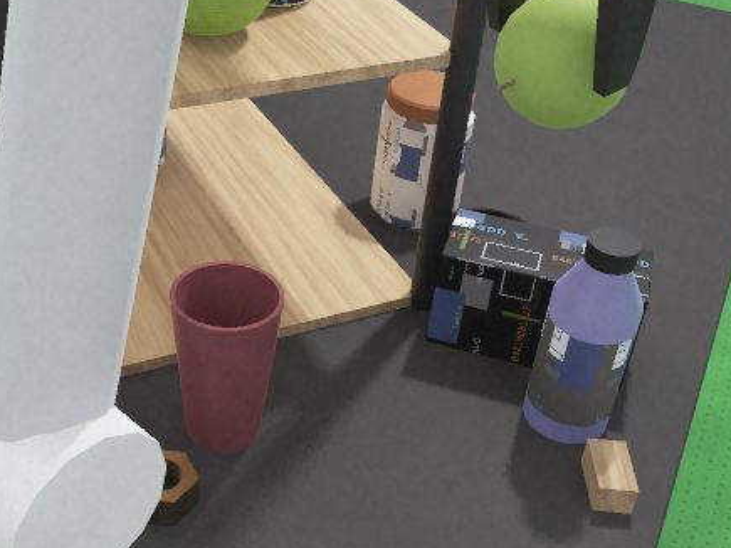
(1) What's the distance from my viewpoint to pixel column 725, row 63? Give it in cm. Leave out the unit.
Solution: 119.4
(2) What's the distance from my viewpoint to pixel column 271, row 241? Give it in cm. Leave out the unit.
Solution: 81.3
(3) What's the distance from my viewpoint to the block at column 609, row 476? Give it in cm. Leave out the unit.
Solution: 63.4
